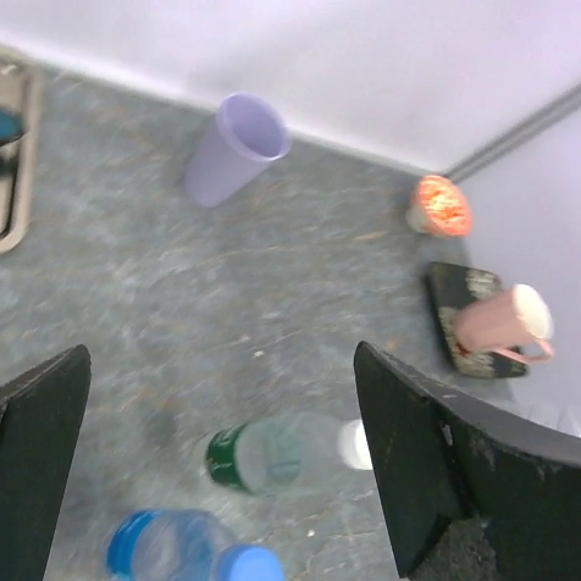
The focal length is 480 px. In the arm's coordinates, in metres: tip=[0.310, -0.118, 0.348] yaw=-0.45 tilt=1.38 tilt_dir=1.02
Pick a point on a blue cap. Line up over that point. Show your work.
Blue cap: at (245, 564)
Where the gripper would land: (40, 471)
Error right in the picture ~ 0.077 m
Error up in the picture ~ -0.064 m
Picture right, in the arm's axes = (cos(yaw), sin(yaw)) = (cos(-0.45), sin(-0.45)) = (0.900, -0.435)
Picture up, in the arm's axes = (-sin(yaw), cos(yaw)) = (0.435, 0.900)
Move = error right * picture right + error up * picture up = 0.077 * (0.900, -0.435) + (-0.064) * (0.435, 0.900) = (0.041, -0.091) m
Target = tip + move = (0.310, -0.118) + (0.041, -0.091) = (0.351, -0.209) m
Distance to move = sqrt(0.041**2 + (-0.091)**2) = 0.100 m
Already lined up (within 0.02 m)? 0.100 >= 0.02, so no
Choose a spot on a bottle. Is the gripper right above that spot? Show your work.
Bottle: at (305, 452)
Where the gripper would land: (40, 471)
Error right in the picture ~ 0.152 m
Error up in the picture ~ 0.003 m
Picture right, in the arm's axes = (cos(yaw), sin(yaw)) = (cos(-0.45), sin(-0.45)) = (0.900, -0.435)
Picture up, in the arm's axes = (-sin(yaw), cos(yaw)) = (0.435, 0.900)
Move = error right * picture right + error up * picture up = 0.152 * (0.900, -0.435) + 0.003 * (0.435, 0.900) = (0.138, -0.063) m
Target = tip + move = (0.310, -0.118) + (0.138, -0.063) = (0.448, -0.181) m
Distance to move = sqrt(0.138**2 + (-0.063)**2) = 0.152 m
Lined up (within 0.02 m)? 0.152 >= 0.02, so no
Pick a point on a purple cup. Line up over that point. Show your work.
Purple cup: at (232, 165)
Where the gripper would land: (40, 471)
Error right in the picture ~ 0.130 m
Error up in the picture ~ 0.310 m
Picture right, in the arm's axes = (cos(yaw), sin(yaw)) = (cos(-0.45), sin(-0.45)) = (0.900, -0.435)
Picture up, in the arm's axes = (-sin(yaw), cos(yaw)) = (0.435, 0.900)
Move = error right * picture right + error up * picture up = 0.130 * (0.900, -0.435) + 0.310 * (0.435, 0.900) = (0.252, 0.222) m
Target = tip + move = (0.310, -0.118) + (0.252, 0.222) = (0.562, 0.104) m
Distance to move = sqrt(0.252**2 + 0.222**2) = 0.336 m
Already lined up (within 0.02 m)? 0.336 >= 0.02, so no
